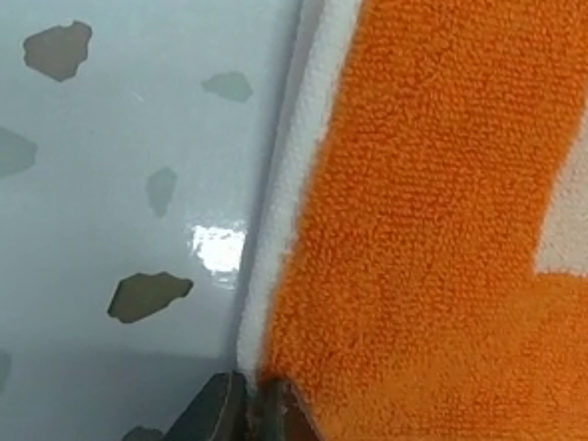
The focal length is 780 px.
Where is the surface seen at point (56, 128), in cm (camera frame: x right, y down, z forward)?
(-3.9, -1.5, 12.8)

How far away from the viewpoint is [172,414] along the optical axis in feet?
0.484

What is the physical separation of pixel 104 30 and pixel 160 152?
0.022 metres

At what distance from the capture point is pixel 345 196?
0.142 meters

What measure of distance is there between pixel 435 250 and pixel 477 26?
0.042 metres

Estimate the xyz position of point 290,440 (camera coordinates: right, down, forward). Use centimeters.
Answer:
(-0.1, 3.0, 10.6)

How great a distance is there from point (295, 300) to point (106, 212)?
38 millimetres

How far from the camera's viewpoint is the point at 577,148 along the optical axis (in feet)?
0.509

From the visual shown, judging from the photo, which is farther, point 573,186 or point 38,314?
point 573,186

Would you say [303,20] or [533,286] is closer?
[303,20]

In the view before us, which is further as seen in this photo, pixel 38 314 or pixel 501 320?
pixel 501 320

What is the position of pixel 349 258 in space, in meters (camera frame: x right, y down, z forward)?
(0.010, 0.007, 0.145)

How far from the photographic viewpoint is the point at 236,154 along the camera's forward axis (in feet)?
0.455

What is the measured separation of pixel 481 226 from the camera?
15.2cm

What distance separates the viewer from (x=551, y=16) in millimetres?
146

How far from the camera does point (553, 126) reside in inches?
5.99

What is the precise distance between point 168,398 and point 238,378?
1.7 centimetres

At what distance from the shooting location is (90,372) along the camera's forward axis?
5.53 inches

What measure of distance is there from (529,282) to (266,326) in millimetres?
56

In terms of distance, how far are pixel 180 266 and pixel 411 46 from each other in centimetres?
5.7

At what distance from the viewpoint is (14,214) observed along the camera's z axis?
0.129 metres
